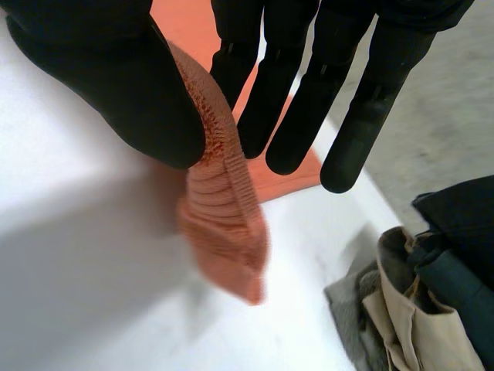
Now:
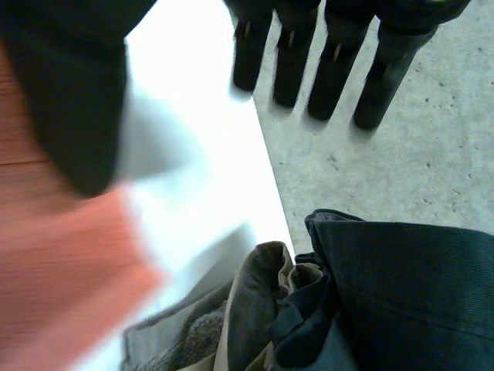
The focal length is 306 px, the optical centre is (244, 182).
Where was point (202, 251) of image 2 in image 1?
[346, 245]
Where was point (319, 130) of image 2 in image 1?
[400, 135]
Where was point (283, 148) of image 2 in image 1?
[375, 159]
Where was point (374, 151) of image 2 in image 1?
[459, 136]
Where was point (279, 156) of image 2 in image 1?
[374, 167]
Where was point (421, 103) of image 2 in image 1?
[488, 83]
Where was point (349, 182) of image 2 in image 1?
[445, 169]
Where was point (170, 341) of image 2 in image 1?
[351, 290]
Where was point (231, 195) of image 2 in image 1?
[350, 206]
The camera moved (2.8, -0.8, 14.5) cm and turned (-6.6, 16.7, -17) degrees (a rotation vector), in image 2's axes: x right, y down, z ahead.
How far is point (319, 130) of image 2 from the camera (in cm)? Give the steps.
Same point in image 1: (400, 135)
Lens distortion: small
With the camera's turn undone = (400, 135) rotated by (6.6, -16.7, 17) degrees = (313, 137)
Shift in y = 137 - 130 = 7 px, too small to triangulate
Depth ≈ 51.7 cm
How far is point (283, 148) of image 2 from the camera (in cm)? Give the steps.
Same point in image 1: (375, 159)
Lens distortion: small
With the camera's turn undone = (375, 159) rotated by (6.6, -16.7, 17) degrees = (286, 151)
Shift in x = 286 - 283 = 3 px, too small to triangulate
Depth ≈ 54.3 cm
